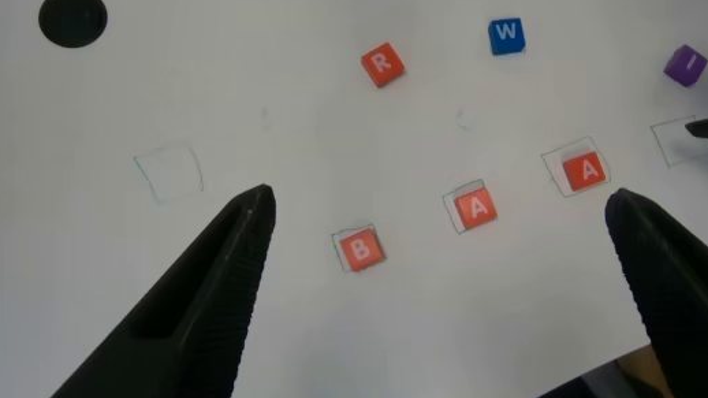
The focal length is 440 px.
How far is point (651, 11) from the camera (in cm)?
46.6
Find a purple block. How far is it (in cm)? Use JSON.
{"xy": [686, 66], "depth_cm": 44.4}
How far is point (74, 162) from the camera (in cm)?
39.1
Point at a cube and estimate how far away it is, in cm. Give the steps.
Position in the image: (476, 209)
Opposite edges: (459, 215), (491, 202)
Span in pixels = √((491 - 459)² + (215 - 202)²) = 35 px
Real span ≈ 3.2 cm
Depth = focal length · real span / span in pixels = 440 · 3.2 / 35 = 40.2 cm
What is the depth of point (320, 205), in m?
0.41
